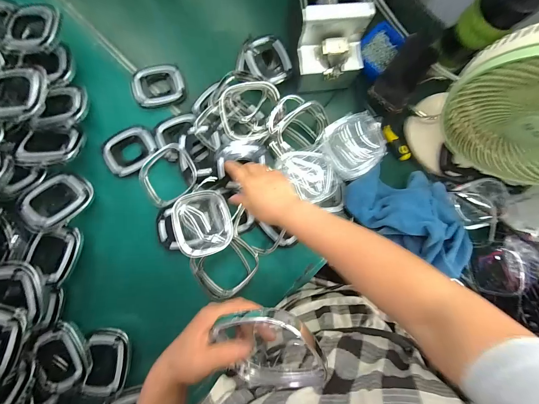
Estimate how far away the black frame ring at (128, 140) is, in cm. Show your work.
Edge pixels: (105, 164), (153, 137)
Actual size ≈ 11.5 cm
Size in pixels = √((153 - 105)² + (164 - 137)²) = 55 px
Focal length ≈ 250 px
Depth = focal length · actual size / size in pixels = 250 · 11.5 / 55 = 52.3 cm
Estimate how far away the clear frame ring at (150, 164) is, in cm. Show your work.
Edge pixels: (145, 190), (193, 161)
Actual size ≈ 11.4 cm
Size in pixels = √((193 - 145)² + (190 - 161)²) = 56 px
Depth = focal length · actual size / size in pixels = 250 · 11.4 / 56 = 50.9 cm
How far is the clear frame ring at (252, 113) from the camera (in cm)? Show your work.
Edge pixels: (217, 100), (279, 100)
Actual size ≈ 12.1 cm
Size in pixels = 279 - 217 = 62 px
Depth = focal length · actual size / size in pixels = 250 · 12.1 / 62 = 48.8 cm
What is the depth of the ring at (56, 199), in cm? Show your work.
Edge pixels: (24, 223), (87, 180)
Actual size ≈ 14.8 cm
Size in pixels = √((87 - 24)² + (223 - 180)²) = 76 px
Depth = focal length · actual size / size in pixels = 250 · 14.8 / 76 = 48.7 cm
